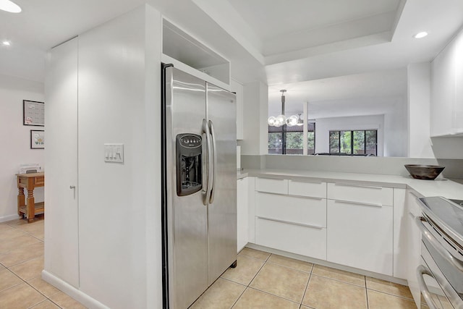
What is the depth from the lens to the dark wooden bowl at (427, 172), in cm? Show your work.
Opposite edges: (404, 166), (444, 168)
True size parallel to the image plane ≈ 37.1 cm
Size in the image = sqrt((444 - 404)^2 + (168 - 166)^2) = 40 px
Focal length ≈ 230 px
Distance from the camera = focal length * true size / size in the image = 230 * 37.1 / 40 = 213.3 cm
